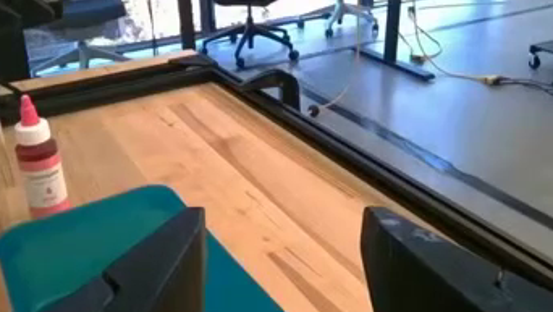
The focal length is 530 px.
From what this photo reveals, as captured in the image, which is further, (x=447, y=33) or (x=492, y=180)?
(x=447, y=33)

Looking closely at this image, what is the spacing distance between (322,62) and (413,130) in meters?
1.144

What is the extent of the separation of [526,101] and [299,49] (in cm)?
154.7

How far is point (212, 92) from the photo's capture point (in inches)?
29.57

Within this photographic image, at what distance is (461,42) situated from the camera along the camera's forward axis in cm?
375.3

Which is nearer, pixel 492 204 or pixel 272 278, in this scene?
pixel 272 278

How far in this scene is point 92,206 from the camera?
375 mm

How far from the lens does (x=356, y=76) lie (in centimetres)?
329.7

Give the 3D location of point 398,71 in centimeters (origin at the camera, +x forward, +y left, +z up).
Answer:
(334.0, -75.9, 53.1)

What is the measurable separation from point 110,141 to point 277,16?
348.7 centimetres

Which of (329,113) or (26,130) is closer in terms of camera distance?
(26,130)

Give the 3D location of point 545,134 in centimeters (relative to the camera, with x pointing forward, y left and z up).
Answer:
(254.4, -125.8, 10.2)

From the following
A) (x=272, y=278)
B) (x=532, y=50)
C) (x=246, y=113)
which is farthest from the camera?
(x=532, y=50)

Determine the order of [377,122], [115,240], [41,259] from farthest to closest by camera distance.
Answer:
[377,122] → [115,240] → [41,259]

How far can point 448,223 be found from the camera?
451mm

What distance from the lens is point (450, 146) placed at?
2.466 m

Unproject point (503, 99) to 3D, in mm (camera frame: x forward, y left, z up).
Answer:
(2932, -1230, 311)

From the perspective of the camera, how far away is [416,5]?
4561mm

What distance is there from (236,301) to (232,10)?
362.2 centimetres

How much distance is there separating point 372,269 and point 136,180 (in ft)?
1.533

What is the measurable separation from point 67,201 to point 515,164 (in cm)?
218.9

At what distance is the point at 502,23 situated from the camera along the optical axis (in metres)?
4.189

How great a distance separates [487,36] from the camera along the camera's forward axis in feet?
12.766
